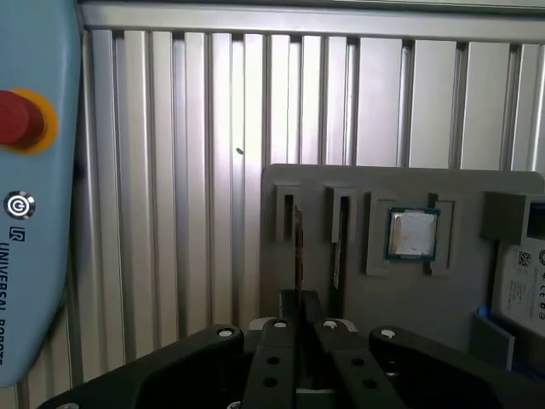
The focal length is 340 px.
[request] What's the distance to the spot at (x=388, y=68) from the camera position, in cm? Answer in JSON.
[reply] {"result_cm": 23.5}
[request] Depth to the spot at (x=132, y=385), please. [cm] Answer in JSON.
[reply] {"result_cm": 8.2}
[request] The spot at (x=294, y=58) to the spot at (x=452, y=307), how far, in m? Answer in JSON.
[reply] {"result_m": 0.215}
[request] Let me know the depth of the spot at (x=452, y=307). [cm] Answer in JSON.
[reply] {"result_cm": 25.0}
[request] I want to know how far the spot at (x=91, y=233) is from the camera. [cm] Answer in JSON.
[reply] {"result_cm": 23.7}
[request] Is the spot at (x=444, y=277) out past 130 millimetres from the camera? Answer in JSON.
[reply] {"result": true}
